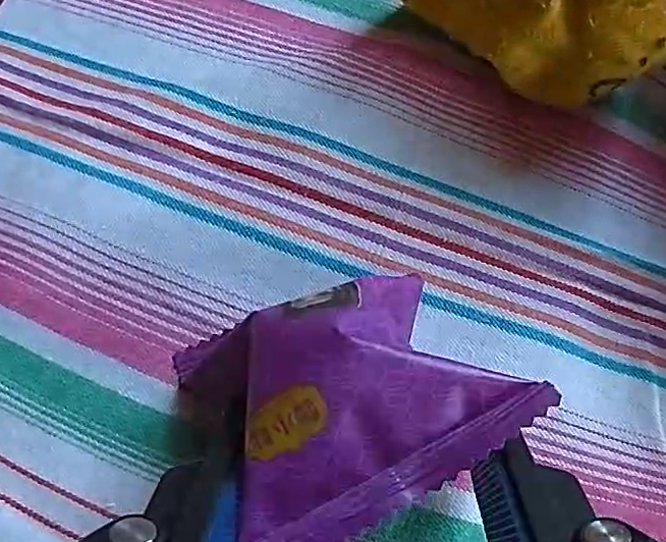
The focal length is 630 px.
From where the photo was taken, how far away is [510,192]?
15.9cm

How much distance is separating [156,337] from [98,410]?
0.021 meters

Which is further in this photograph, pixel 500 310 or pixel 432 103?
pixel 432 103

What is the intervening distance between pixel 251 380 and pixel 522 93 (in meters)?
0.112

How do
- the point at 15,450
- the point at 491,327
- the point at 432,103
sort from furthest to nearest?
the point at 432,103 → the point at 491,327 → the point at 15,450

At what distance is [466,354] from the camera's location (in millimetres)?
141

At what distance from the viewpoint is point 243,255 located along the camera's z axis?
146 mm

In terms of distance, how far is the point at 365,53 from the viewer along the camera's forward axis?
171 mm

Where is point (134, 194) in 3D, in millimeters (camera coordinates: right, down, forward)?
(-49, -19, 149)

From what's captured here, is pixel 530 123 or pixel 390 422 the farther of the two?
pixel 530 123

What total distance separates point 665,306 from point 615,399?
0.103 feet

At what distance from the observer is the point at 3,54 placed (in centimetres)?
16.1

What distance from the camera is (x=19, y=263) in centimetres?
13.9

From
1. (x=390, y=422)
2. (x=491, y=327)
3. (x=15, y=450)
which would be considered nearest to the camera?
(x=390, y=422)

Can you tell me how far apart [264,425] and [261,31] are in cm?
11.9

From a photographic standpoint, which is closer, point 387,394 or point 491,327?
point 387,394

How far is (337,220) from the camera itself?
151mm

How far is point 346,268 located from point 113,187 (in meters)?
0.061

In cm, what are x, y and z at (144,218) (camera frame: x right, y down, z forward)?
(-4.6, -1.2, 14.7)

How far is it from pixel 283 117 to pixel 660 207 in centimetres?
10.9

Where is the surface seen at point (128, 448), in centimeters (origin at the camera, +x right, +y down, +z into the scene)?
(-4.4, 3.8, 12.6)

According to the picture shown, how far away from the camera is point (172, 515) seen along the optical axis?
0.276 feet

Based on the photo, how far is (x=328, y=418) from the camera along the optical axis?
0.099 metres
